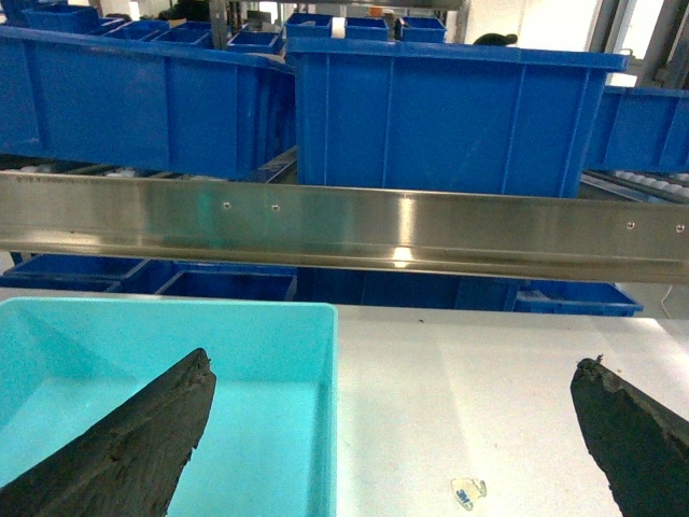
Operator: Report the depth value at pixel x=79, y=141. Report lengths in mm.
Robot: ~640 millimeters
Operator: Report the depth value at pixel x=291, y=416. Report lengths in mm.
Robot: ~425 millimeters
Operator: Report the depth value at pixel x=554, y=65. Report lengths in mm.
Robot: ~441 millimeters
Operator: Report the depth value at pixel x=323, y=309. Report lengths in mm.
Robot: ~418 millimeters
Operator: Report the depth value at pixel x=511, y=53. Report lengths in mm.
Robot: ~438 millimeters
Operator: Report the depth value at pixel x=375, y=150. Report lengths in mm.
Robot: ~487 millimeters
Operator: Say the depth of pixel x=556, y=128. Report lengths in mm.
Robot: ~471 millimeters
